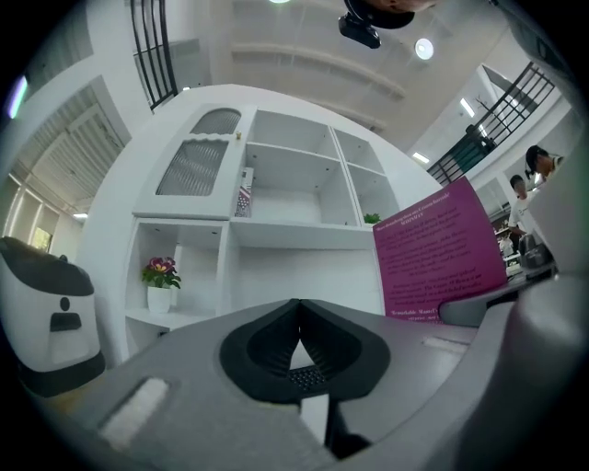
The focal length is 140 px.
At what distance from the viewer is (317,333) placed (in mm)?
81

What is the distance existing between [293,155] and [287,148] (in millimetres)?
35

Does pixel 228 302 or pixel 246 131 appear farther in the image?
pixel 246 131

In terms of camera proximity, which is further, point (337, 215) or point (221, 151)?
point (337, 215)

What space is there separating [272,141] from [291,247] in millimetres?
640

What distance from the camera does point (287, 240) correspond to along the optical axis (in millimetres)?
498

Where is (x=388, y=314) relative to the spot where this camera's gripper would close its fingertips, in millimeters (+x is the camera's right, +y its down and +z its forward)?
(129, 66, 55)

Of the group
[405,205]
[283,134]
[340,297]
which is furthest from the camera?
[405,205]

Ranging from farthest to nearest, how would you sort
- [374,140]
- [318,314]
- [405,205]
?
[374,140] > [405,205] > [318,314]

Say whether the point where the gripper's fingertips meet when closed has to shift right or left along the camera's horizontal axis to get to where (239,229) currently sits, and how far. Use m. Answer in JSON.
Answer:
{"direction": "left", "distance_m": 0.169}

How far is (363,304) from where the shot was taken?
1.973ft

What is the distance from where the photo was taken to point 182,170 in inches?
13.20

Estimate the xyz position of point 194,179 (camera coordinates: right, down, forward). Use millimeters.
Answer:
(-292, -155, 335)

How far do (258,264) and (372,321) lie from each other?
542mm

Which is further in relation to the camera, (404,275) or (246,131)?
(246,131)

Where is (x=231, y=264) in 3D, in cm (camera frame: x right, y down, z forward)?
(-18.1, 8.8, 36.5)

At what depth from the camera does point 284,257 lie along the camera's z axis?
60.0cm

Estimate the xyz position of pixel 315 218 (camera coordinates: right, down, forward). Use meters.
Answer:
(0.098, -0.076, 0.695)

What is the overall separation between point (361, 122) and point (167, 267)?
5.360 meters

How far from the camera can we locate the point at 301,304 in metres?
0.099

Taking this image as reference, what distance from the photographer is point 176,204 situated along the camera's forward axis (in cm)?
29.2

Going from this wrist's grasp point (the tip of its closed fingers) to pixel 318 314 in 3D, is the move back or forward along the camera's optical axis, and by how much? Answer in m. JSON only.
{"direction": "back", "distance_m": 0.029}

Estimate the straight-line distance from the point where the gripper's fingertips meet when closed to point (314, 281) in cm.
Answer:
51.2

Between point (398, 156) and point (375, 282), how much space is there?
156.8cm

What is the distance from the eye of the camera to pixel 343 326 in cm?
6.5

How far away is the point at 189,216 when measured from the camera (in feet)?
0.973

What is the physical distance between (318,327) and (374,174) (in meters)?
0.737
